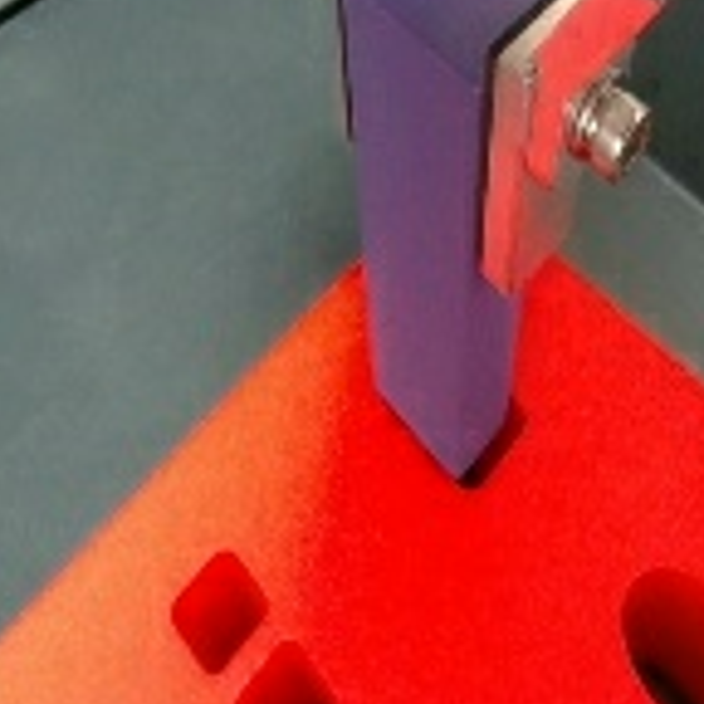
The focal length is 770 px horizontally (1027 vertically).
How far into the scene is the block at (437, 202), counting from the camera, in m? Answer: 0.144 metres, roughly.
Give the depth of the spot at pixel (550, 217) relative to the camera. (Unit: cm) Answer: Estimated at 13.9 centimetres.
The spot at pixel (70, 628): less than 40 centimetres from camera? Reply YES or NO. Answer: YES
